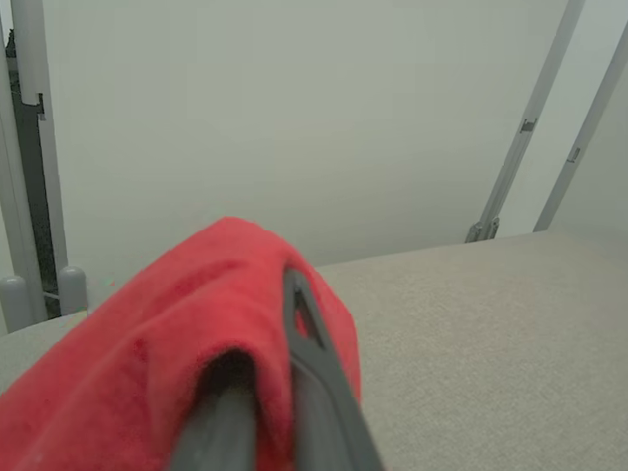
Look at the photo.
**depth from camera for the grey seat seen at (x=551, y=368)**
Estimated at 407 millimetres.

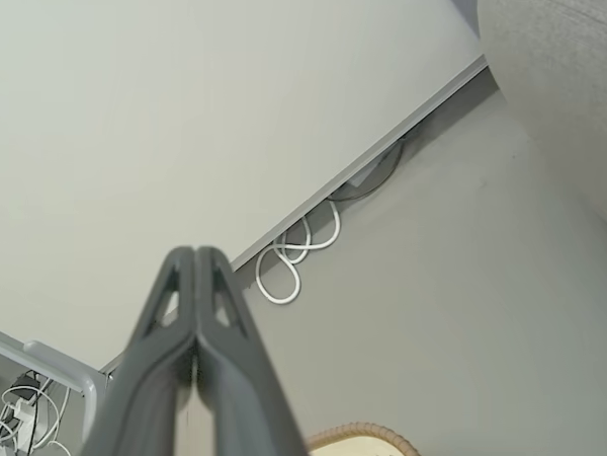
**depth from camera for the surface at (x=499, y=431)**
Estimated at 548 millimetres.

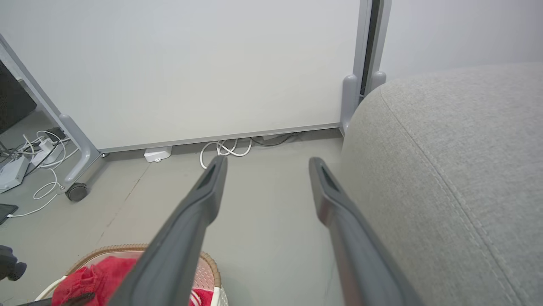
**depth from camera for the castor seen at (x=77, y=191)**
Estimated at 692 millimetres.

